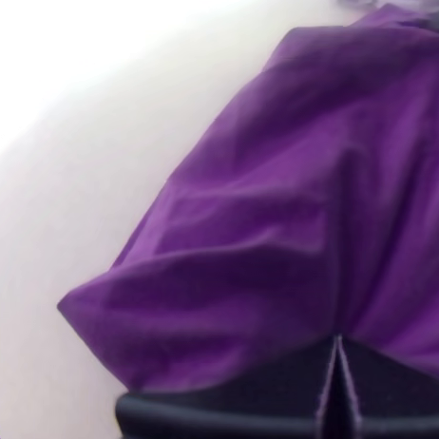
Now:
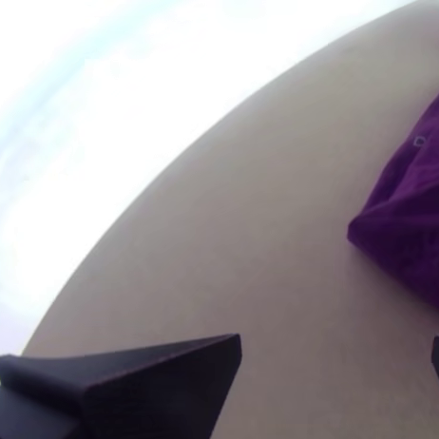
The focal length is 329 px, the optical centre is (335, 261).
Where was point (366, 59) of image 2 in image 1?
[217, 23]
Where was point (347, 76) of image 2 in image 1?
[182, 46]
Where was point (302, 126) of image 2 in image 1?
[101, 121]
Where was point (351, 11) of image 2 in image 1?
out of view
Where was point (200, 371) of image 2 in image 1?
on the gripper
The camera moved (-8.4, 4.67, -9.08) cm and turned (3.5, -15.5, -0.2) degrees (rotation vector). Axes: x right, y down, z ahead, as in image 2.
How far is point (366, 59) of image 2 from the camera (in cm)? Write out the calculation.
In image 1: (217, 23)
Lens distortion: too large to triangulate
Depth ≈ 36.9 cm
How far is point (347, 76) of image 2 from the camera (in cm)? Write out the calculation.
In image 1: (182, 46)
Lens distortion: too large to triangulate
Depth ≈ 35.3 cm
